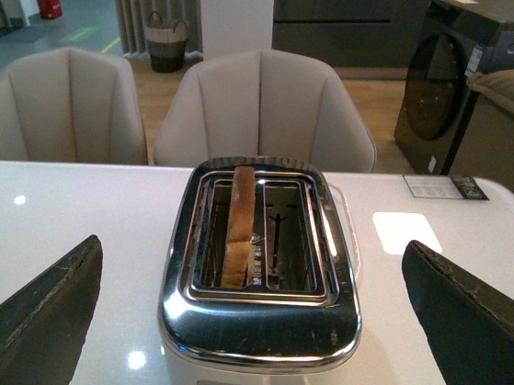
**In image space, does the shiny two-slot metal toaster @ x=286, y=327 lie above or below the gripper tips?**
below

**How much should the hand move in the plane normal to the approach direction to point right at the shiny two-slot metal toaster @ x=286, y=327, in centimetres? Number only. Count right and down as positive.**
3.7, 15.1

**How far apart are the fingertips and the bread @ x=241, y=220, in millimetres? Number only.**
188

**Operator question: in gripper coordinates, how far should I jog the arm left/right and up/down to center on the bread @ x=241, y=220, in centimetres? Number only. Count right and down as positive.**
0.7, 10.9

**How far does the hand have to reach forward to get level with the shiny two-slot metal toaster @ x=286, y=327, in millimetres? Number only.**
87

